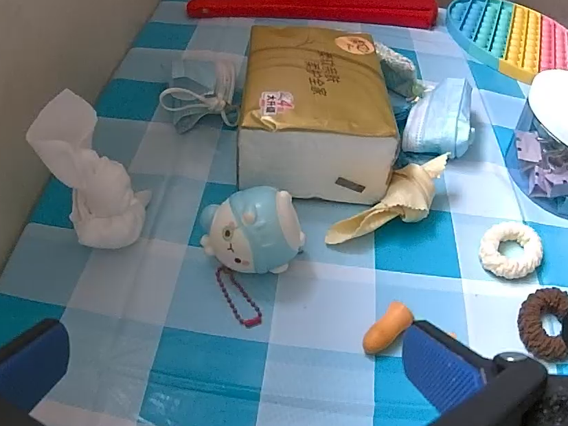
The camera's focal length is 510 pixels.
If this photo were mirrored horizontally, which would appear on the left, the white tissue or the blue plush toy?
The blue plush toy.
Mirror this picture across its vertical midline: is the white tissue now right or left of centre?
Right.
